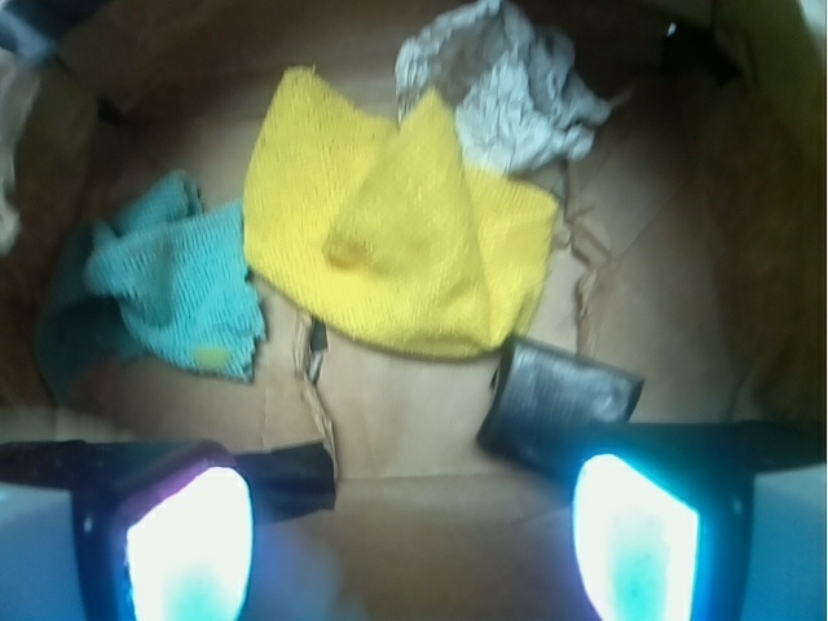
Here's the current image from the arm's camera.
- Is the breadth of the yellow cloth seen at (412, 249) smaller than 3.6 centimetres? True or false?
= false
- Compute the depth of the yellow cloth seen at (412, 249) in camera coordinates. Give it in cm.
= 13
- What is the longest dimension of the yellow cloth seen at (412, 249), in cm?
= 12
